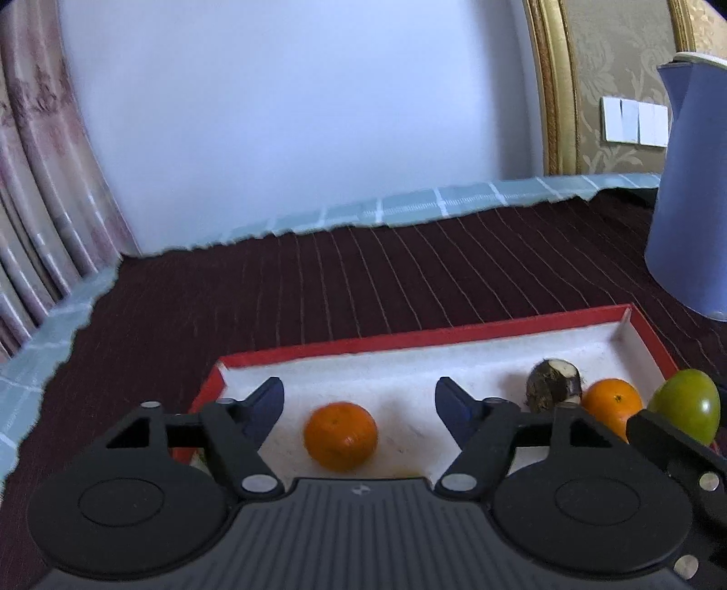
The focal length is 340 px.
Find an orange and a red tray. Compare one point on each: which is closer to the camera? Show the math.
Orange: at (341, 435), depth ≈ 17.9 cm
Red tray: at (409, 338), depth ≈ 22.4 cm
Compare the depths: 17.9 < 22.4
Closer: orange
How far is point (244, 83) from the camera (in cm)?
63.5
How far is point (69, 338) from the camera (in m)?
0.41
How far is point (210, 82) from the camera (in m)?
0.64
